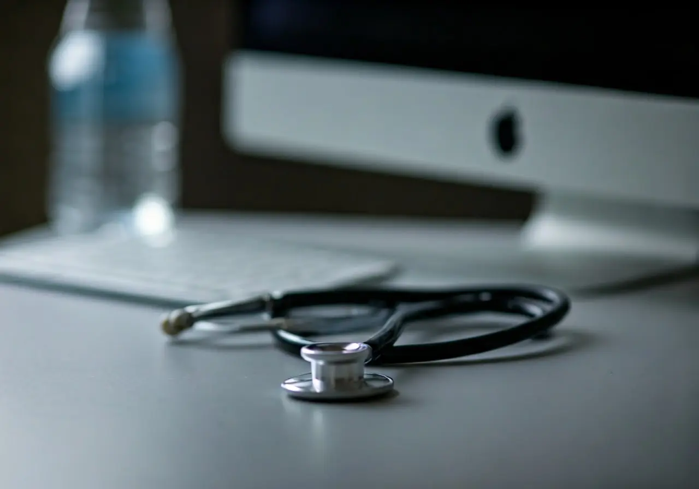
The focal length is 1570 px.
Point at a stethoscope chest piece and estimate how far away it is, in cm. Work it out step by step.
Pixel: (337, 374)
Endpoints: (282, 383), (391, 378)
Span in the image = √((391 − 282)² + (383 − 378)²) = 109 px
True span ≈ 4.4 cm
Depth = focal length × true span / span in the image = 1570 × 4.4 / 109 = 63.4 cm
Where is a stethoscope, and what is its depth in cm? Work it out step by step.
Pixel: (385, 318)
Endpoints: (170, 335), (567, 313)
Span in the image = √((567 − 170)² + (335 − 313)²) = 398 px
True span ≈ 18.3 cm
Depth = focal length × true span / span in the image = 1570 × 18.3 / 398 = 72.2 cm
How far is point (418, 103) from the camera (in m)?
0.99
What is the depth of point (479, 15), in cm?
97.1
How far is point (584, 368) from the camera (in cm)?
68.2
